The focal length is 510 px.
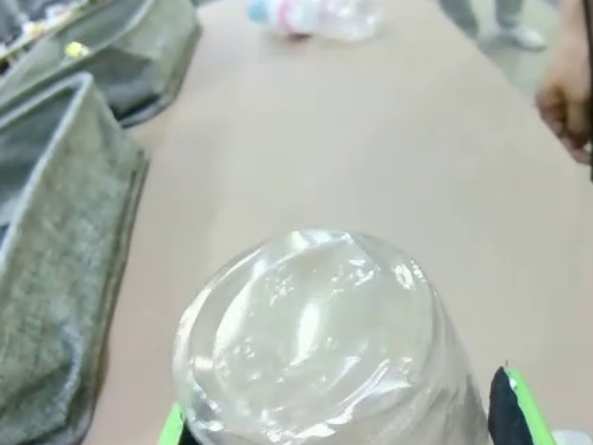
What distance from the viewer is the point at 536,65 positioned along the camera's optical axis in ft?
6.346

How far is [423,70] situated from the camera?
1.251ft

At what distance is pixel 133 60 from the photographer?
45.5cm

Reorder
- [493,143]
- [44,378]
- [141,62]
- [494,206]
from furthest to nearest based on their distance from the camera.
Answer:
[141,62], [493,143], [494,206], [44,378]

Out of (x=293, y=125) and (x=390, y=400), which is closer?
(x=390, y=400)

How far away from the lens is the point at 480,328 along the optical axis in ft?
0.659

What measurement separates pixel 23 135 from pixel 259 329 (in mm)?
387

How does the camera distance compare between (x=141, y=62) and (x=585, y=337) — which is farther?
(x=141, y=62)

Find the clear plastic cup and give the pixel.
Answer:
[326, 384]

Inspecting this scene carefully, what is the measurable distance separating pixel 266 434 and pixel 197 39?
0.612m

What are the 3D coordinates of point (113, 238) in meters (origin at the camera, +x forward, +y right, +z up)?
(0.322, -0.120, -0.009)

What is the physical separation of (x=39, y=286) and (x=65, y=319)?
0.022m

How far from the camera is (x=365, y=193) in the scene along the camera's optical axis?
29.1 centimetres

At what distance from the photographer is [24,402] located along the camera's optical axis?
211 mm

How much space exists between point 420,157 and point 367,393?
0.720 ft

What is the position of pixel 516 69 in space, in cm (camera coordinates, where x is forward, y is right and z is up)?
(196.3, 91.7, 66.3)

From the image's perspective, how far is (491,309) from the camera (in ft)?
0.675

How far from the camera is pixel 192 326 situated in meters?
0.128
